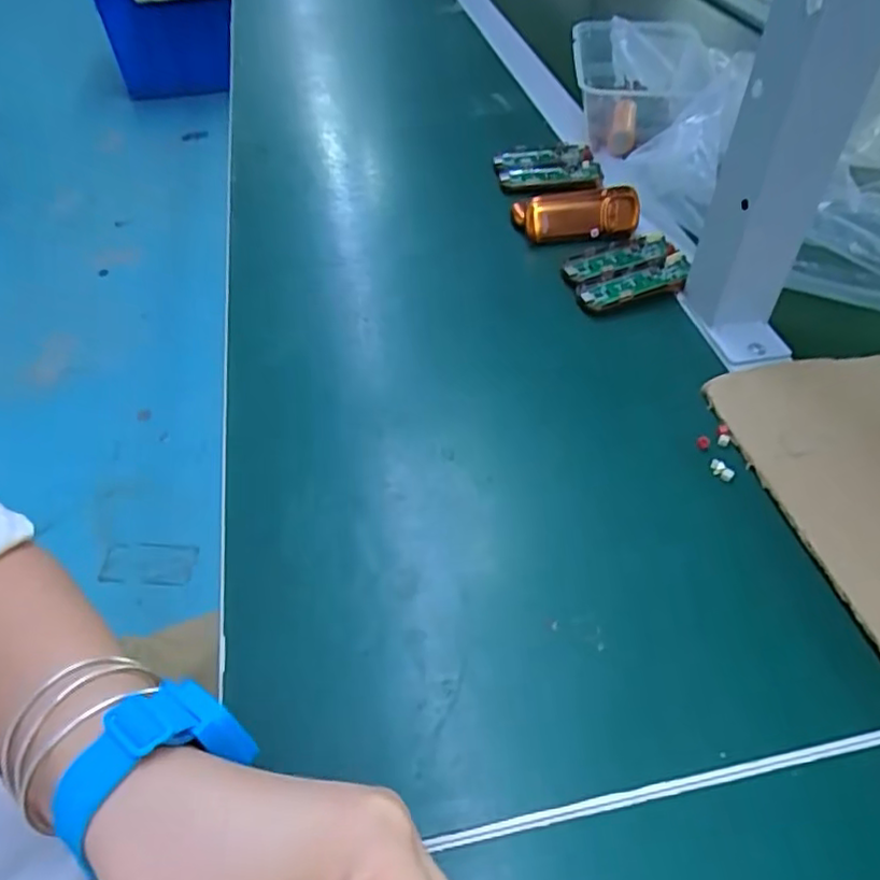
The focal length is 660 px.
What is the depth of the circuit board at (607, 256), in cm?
45.9
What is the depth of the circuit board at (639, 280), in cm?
43.8
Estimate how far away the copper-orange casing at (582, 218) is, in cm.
47.9
